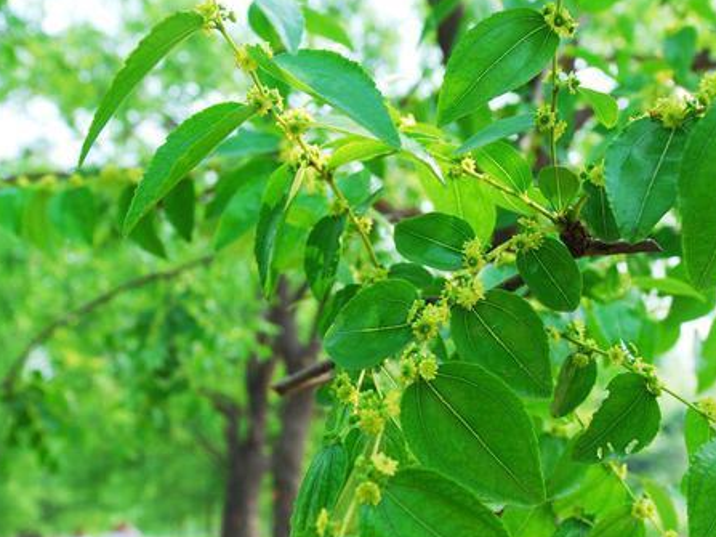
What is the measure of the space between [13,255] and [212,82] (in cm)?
474

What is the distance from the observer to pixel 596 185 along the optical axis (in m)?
0.76

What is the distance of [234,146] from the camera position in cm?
133

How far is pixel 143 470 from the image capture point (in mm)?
17018

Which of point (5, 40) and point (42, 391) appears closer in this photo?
point (42, 391)

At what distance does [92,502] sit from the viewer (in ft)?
71.5

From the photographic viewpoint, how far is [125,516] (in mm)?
25059

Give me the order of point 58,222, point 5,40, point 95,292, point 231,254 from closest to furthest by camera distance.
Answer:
1. point 58,222
2. point 231,254
3. point 5,40
4. point 95,292

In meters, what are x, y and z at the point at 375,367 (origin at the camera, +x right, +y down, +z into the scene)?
(0.02, 0.10, 0.79)

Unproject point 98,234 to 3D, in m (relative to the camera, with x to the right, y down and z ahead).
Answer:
(-1.29, -0.17, 4.08)

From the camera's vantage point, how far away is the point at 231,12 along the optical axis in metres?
0.73

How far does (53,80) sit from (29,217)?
7387 millimetres

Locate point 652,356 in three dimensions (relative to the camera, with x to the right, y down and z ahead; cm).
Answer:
(43, 13, 115)

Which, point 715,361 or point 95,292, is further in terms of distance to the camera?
point 95,292

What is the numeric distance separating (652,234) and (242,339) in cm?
457

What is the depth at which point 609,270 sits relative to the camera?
3.89 ft

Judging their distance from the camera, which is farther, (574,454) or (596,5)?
(596,5)

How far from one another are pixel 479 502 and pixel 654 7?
182 inches

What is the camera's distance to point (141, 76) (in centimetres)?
71

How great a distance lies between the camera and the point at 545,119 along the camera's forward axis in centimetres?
76

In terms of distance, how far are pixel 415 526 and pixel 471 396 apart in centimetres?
12

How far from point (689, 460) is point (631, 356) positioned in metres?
0.14

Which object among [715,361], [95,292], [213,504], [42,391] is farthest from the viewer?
[213,504]
